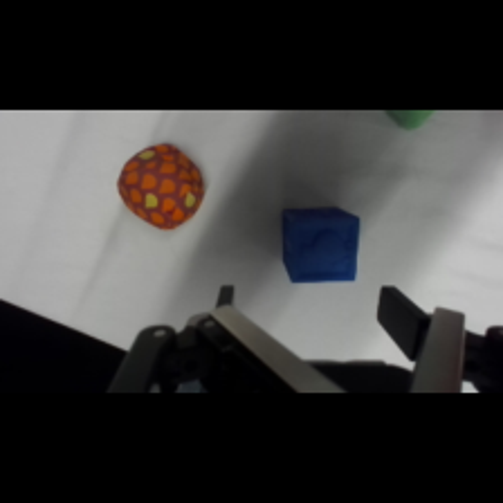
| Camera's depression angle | 73° |
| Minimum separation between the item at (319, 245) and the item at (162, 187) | 2.8 inches |
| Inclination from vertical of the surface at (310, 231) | 86° |
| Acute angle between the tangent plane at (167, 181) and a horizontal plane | 18° |
